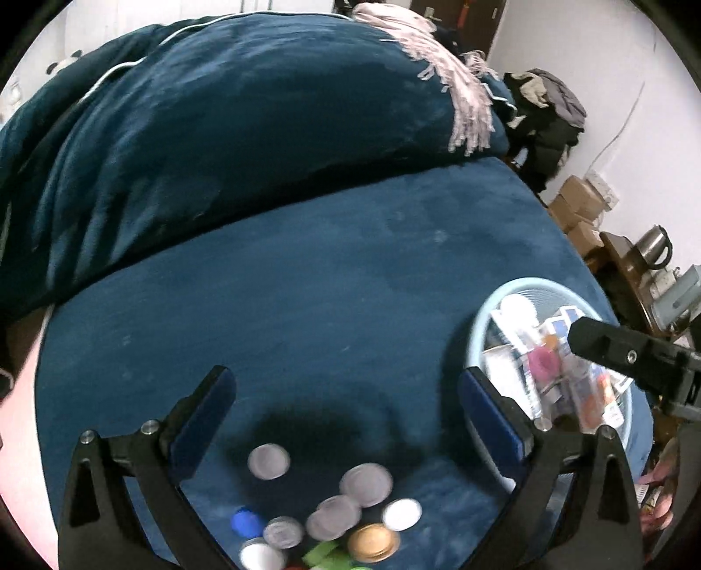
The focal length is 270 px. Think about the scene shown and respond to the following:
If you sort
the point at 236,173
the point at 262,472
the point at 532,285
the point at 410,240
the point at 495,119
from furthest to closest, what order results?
the point at 495,119 → the point at 410,240 → the point at 236,173 → the point at 532,285 → the point at 262,472

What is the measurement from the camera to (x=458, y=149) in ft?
1.57

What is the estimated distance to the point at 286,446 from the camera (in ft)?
0.69

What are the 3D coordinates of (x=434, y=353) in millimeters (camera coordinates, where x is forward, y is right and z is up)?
(284, 97, -71)

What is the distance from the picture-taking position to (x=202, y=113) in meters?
0.23

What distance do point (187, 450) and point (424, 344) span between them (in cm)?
26.5

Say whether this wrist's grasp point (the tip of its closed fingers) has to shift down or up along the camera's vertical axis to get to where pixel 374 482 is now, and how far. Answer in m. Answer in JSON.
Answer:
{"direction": "down", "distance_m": 0.132}

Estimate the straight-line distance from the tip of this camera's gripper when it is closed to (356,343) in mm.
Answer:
153

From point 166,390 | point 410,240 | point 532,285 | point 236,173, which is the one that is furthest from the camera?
point 410,240

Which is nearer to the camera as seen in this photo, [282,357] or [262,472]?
[262,472]

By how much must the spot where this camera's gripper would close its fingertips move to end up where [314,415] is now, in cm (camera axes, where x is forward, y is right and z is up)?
(10.2, -3.2, -8.4)

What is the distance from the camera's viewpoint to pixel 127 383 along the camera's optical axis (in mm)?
211

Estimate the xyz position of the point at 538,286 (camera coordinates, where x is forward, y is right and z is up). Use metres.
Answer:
(0.267, 0.232, 0.005)

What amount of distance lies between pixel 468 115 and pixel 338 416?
578 mm

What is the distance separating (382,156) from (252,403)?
40.1cm

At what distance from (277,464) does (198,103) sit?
1.304 ft

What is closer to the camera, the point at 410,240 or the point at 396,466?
the point at 396,466

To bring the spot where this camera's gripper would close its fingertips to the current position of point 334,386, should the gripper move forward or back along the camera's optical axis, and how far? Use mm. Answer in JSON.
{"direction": "forward", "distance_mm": 122}

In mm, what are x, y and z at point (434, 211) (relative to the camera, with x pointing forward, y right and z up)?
(434, 150, 136)

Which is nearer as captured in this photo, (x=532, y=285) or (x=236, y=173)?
(x=532, y=285)

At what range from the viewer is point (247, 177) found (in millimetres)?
317

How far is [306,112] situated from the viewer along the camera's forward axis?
0.969 feet

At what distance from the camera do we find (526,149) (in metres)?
1.12

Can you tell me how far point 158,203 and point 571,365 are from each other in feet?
1.66

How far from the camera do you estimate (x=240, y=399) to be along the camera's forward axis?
0.23 m

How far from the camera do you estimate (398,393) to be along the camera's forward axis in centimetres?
25.3

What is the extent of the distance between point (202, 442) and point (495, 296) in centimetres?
27.2
